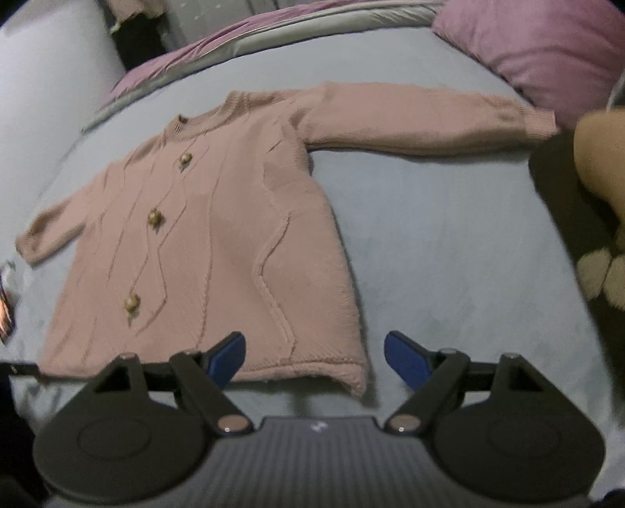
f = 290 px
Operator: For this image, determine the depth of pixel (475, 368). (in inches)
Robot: around 3 inches
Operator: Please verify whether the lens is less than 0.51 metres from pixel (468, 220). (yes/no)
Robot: yes
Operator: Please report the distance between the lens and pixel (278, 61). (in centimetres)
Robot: around 65 centimetres
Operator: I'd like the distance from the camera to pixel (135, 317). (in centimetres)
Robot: around 26 centimetres
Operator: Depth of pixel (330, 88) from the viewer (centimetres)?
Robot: around 40 centimetres
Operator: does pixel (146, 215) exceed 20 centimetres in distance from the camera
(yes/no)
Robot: yes
